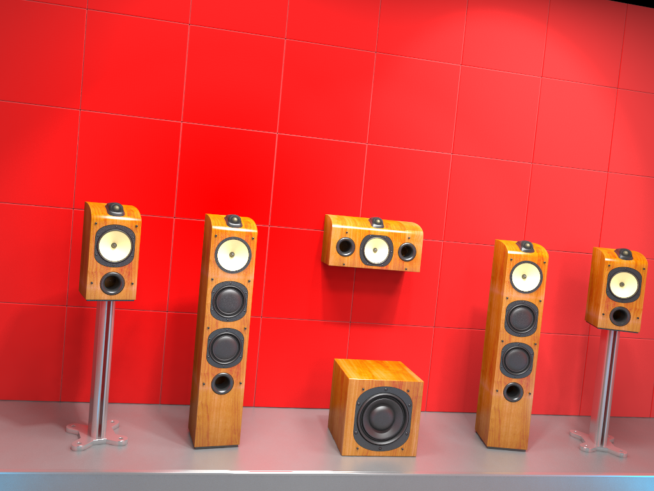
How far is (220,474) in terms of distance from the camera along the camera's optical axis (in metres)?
2.31

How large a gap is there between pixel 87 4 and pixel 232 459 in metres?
2.30

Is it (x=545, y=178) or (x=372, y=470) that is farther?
(x=545, y=178)

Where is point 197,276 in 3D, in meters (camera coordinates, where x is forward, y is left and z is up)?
(3.02, 0.69, -0.16)

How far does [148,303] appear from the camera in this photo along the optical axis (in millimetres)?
2979

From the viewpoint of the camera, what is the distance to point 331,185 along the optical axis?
3.11 meters

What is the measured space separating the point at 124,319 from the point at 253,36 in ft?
5.35

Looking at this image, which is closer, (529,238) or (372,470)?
(372,470)

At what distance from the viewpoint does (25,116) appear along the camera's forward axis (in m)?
2.81

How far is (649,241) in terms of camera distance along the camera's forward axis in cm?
350

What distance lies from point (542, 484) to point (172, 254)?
6.94ft

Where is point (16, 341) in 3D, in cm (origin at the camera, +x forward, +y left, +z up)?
(287, 157, -49)

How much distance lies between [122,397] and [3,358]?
620mm

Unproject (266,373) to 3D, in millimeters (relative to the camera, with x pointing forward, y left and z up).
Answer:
(3118, 332, -701)

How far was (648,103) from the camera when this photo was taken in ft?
11.3

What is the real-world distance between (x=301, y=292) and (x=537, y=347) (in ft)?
4.09

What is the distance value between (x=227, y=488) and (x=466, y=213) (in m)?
1.94

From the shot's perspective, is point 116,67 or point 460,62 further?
point 460,62

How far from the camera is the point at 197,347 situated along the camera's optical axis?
2.61 metres

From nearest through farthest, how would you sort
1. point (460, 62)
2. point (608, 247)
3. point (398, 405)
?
point (398, 405)
point (460, 62)
point (608, 247)

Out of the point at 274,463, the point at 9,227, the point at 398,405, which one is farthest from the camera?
the point at 9,227

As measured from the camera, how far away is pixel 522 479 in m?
2.56

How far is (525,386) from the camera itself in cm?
281
